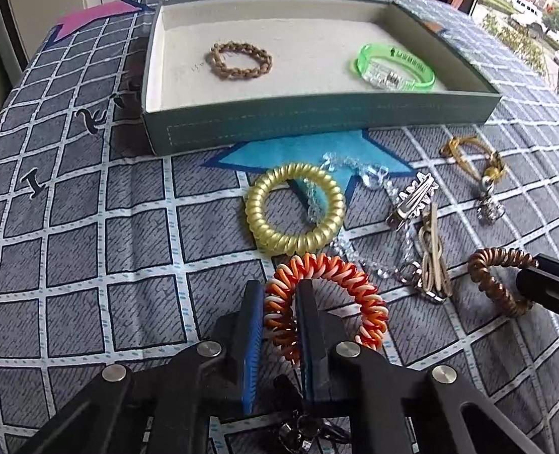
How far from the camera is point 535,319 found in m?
0.143

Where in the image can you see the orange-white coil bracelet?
(326, 297)

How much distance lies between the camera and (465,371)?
0.419ft

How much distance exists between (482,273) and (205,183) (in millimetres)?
162

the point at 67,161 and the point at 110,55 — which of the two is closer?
the point at 67,161

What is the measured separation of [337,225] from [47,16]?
1087 mm

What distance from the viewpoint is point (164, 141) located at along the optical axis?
17.2 cm

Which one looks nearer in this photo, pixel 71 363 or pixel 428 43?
pixel 71 363

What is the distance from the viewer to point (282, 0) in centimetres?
28.4

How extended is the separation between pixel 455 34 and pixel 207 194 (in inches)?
18.62

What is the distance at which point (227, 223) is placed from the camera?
0.530ft

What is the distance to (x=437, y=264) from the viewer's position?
6.07 inches

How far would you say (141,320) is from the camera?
13.2 centimetres

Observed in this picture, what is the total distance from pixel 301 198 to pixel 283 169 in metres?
0.019

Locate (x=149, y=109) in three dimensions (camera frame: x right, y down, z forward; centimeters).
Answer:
(-7.8, -6.9, 16.5)

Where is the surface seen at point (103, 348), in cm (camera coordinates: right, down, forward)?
(-8.3, 5.9, 12.2)

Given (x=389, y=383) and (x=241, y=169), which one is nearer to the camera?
(x=389, y=383)

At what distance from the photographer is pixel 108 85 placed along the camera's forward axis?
0.220 meters
